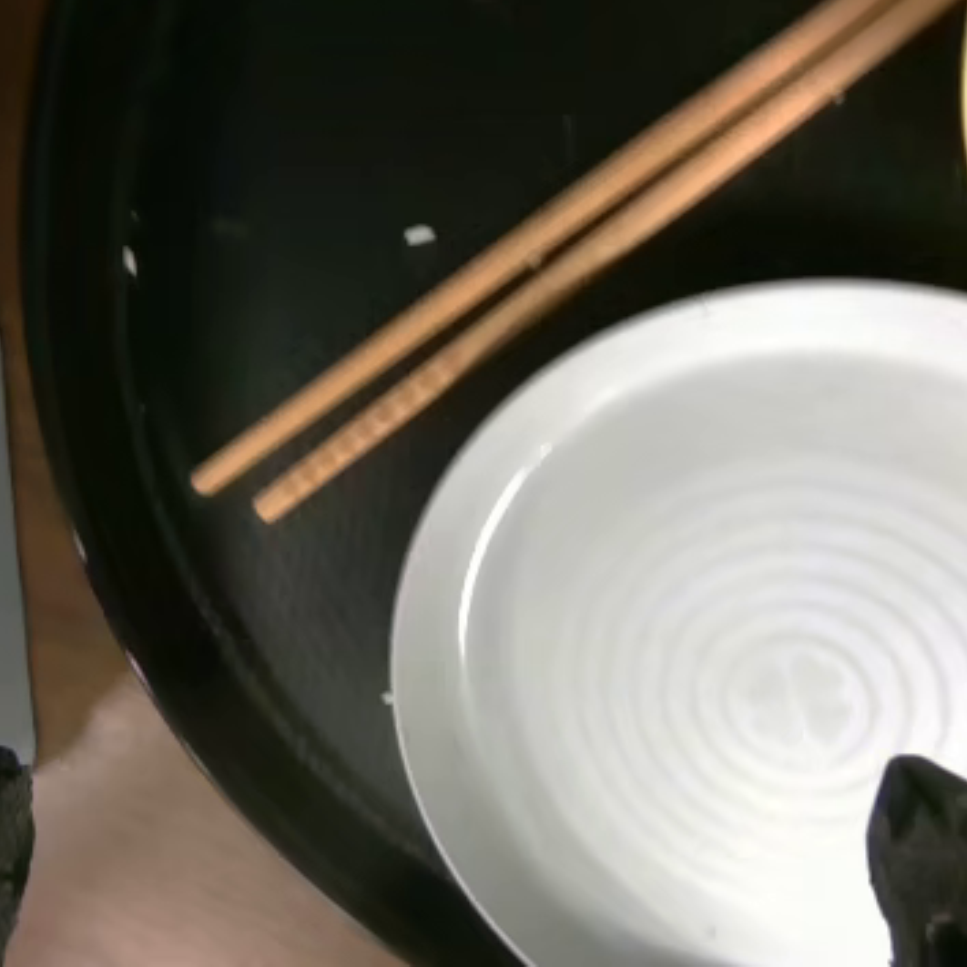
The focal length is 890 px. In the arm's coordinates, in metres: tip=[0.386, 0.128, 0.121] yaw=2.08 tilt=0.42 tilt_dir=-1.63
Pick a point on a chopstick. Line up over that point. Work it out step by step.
Chopstick: pixel (766, 124)
Spot straight below the gripper: (636, 518)
Gap right in the picture ≈ 0.023 m
Gap up in the picture ≈ 0.087 m
Picture right, in the arm's axes = (cos(yaw), sin(yaw)) = (cos(2.08), sin(2.08)) = (-0.487, 0.873)
Picture up, in the arm's axes = (-sin(yaw), cos(yaw)) = (-0.873, -0.487)
Move = gap right * picture right + gap up * picture up = 0.023 * (-0.487, 0.873) + 0.087 * (-0.873, -0.487) = (-0.087, -0.022) m
New position = tip + move = (0.386, 0.128) + (-0.087, -0.022) = (0.299, 0.106) m
Distance to move = sqrt((-0.087)^2 + (-0.022)^2) = 0.090 m
Lined up before the move (within 0.02 m)? 0.090 >= 0.02, so no
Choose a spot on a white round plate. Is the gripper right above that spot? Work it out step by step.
White round plate: pixel (815, 544)
Spot straight below the gripper: (636, 518)
Gap right in the picture ≈ 0.039 m
Gap up in the picture ≈ -0.002 m
Picture right, in the arm's axes = (cos(yaw), sin(yaw)) = (cos(2.08), sin(2.08)) = (-0.487, 0.873)
Picture up, in the arm's axes = (-sin(yaw), cos(yaw)) = (-0.873, -0.487)
Move = gap right * picture right + gap up * picture up = 0.039 * (-0.487, 0.873) + (-0.002) * (-0.873, -0.487) = (-0.017, 0.035) m
New position = tip + move = (0.386, 0.128) + (-0.017, 0.035) = (0.369, 0.163) m
Distance to move = sqrt((-0.017)^2 + 0.035^2) = 0.039 m
Lined up (within 0.02 m)? 0.039 >= 0.02, so no
